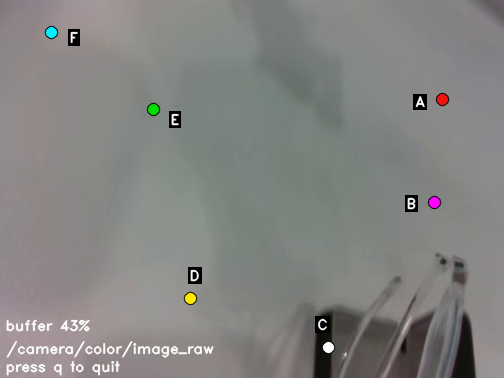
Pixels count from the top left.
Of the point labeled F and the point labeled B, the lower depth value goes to the point labeled F.
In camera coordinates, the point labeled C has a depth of 29.5 cm.
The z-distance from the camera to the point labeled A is 49.9 cm.
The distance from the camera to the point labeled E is 29.6 cm.
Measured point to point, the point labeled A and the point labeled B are 13.2 cm apart.
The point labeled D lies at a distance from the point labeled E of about 11.8 cm.
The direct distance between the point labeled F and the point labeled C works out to 24.7 cm.
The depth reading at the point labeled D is 26.7 cm.
